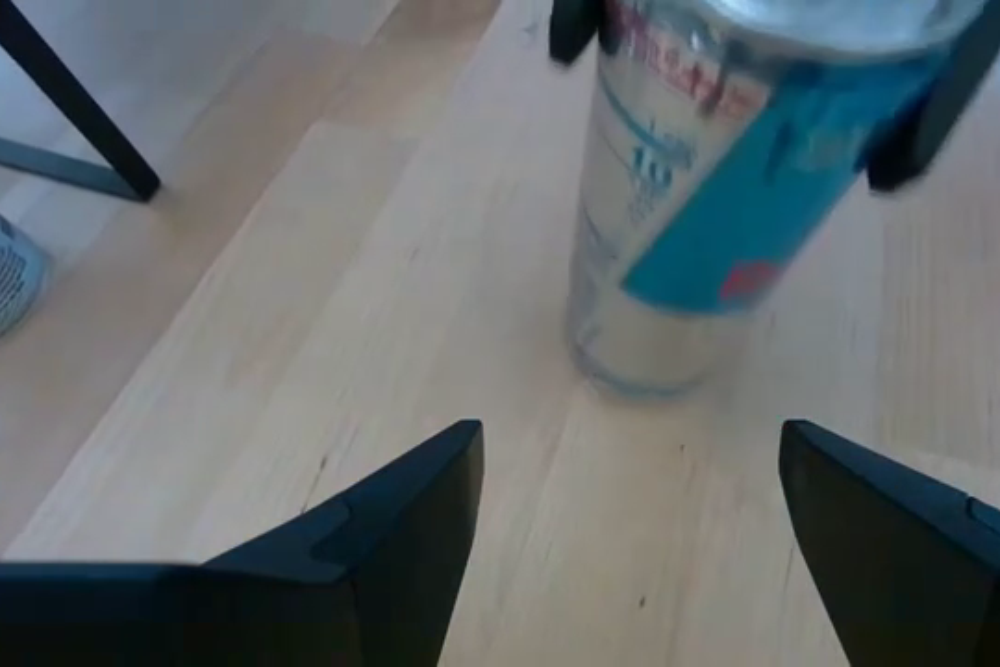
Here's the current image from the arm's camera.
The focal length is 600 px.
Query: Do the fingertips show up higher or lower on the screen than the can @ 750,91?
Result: lower
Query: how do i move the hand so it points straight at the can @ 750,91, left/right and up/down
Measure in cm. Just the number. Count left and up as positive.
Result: (-1.6, 6.0)
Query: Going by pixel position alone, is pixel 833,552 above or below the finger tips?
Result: below
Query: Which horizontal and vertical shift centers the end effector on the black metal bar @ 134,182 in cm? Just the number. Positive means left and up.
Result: (17.3, 3.5)
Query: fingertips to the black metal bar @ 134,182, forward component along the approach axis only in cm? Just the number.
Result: 12.8
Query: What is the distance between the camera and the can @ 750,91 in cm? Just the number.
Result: 8.7
